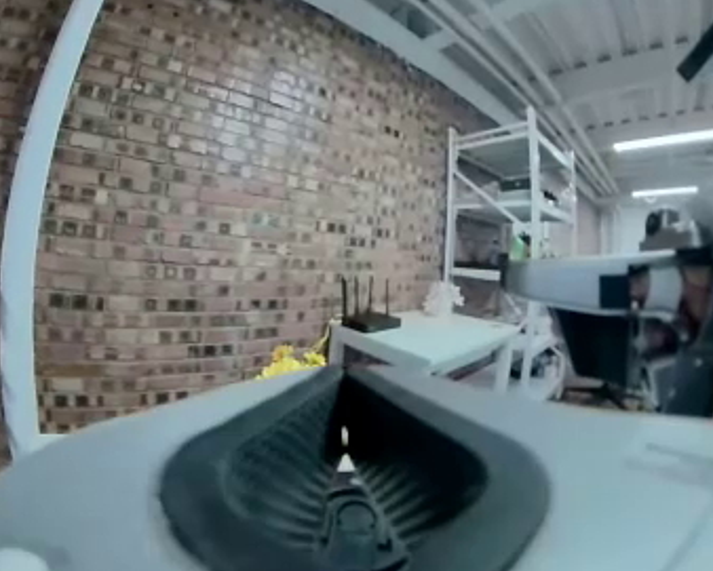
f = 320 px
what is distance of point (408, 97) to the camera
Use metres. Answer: 1.692
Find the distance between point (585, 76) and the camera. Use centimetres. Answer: 215.5
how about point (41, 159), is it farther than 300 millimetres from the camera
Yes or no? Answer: Yes.
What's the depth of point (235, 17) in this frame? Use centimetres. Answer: 96.5
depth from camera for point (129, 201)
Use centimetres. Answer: 89.5
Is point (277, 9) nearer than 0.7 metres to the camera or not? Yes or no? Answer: No.
